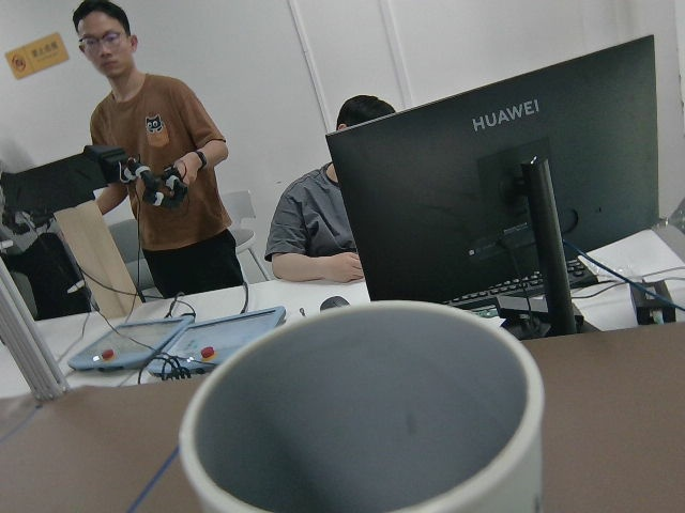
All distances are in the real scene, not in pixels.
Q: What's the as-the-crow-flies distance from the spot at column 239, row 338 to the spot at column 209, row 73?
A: Around 191.1 cm.
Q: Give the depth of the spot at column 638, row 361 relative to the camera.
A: Around 59.7 cm.
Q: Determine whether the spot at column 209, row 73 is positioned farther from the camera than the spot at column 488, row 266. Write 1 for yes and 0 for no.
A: 1
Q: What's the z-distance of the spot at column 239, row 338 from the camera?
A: Around 117.3 cm.
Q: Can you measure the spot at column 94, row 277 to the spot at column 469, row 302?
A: Around 124.3 cm.
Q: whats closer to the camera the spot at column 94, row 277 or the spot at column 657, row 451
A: The spot at column 657, row 451.
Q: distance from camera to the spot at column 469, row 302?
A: Around 103.9 cm.
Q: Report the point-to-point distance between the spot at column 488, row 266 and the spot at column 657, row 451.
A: Around 38.7 cm.
